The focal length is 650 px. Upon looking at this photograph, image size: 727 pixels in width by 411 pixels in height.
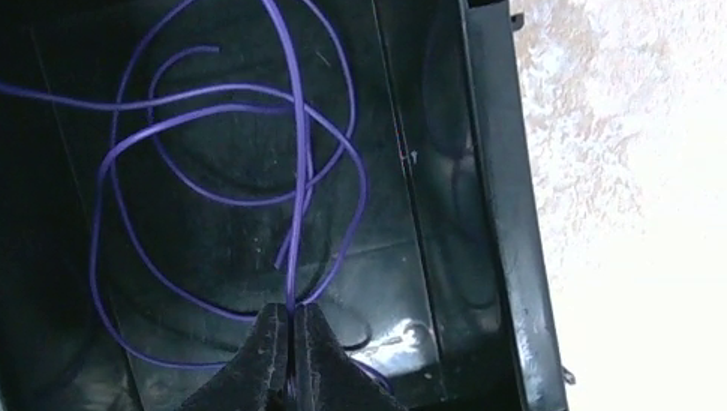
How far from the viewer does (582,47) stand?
0.207 metres

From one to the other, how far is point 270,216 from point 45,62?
0.079m

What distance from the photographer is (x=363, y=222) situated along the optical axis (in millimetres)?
204

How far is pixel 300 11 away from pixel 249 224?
0.064 m

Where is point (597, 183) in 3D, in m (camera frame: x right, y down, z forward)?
(0.073, -0.006, 0.214)

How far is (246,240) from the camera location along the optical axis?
0.656ft

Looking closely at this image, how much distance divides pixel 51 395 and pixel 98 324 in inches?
1.79

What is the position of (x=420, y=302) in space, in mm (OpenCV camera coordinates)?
(18, 31, 211)

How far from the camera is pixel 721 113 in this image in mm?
216

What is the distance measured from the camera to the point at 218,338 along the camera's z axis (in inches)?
8.01

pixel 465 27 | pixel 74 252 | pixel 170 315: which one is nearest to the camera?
pixel 465 27

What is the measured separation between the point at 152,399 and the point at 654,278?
0.169 m

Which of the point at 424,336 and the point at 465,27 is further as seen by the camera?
the point at 424,336

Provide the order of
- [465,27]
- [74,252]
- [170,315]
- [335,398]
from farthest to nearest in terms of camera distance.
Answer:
[170,315] > [74,252] > [465,27] > [335,398]

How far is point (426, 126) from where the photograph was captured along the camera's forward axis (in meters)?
0.179

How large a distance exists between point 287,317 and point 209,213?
0.076m

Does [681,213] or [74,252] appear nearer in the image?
[74,252]

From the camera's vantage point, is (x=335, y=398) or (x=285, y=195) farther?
(x=285, y=195)

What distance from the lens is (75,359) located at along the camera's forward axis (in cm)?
16.0

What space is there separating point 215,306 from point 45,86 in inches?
3.25

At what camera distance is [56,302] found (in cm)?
15.7

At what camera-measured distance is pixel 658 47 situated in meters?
0.210

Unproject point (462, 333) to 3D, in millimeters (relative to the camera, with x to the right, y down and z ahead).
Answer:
(28, 37, 191)
